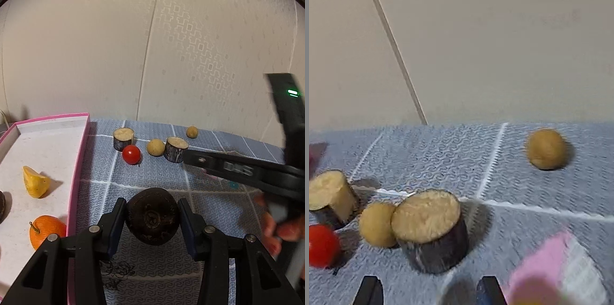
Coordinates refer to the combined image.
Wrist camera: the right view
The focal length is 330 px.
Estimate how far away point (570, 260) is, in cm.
14.7
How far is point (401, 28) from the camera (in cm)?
21.8
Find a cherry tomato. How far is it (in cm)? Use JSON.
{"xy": [318, 246], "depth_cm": 18.1}
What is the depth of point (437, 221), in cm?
15.7
